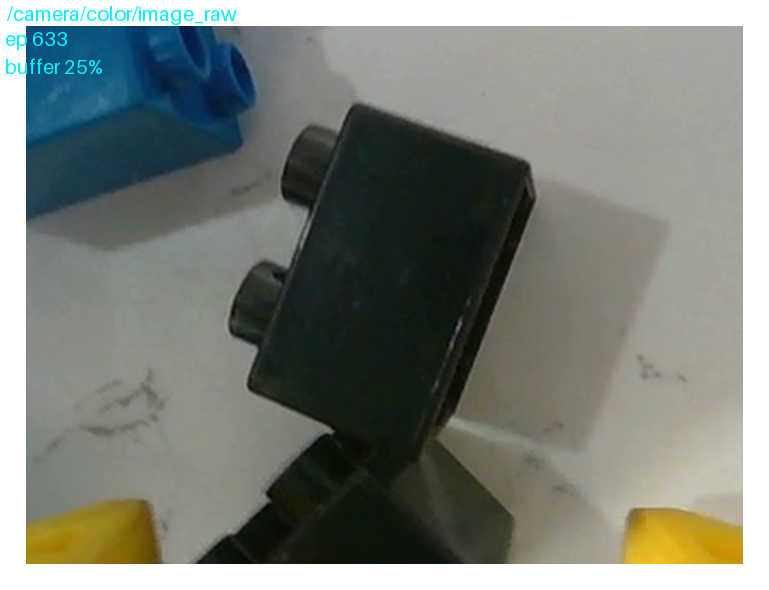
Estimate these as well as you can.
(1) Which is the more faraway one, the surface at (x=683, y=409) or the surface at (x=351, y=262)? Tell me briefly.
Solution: I'd go with the surface at (x=683, y=409).
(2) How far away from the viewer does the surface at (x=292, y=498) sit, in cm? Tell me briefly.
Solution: The depth is 8.8 cm.
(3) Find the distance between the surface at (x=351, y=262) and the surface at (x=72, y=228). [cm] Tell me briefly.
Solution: Close to 5.9 cm.
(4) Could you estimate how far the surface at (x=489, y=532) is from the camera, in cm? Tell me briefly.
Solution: I'd say 9.9 cm.
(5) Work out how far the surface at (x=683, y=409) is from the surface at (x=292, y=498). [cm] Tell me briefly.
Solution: Somewhere around 5.2 cm.
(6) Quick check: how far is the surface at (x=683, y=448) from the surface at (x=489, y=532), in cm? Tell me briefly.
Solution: Looks like 2.8 cm.
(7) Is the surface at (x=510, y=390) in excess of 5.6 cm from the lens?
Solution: Yes.
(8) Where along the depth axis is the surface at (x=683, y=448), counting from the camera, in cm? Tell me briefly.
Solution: I'd say 10.9 cm.
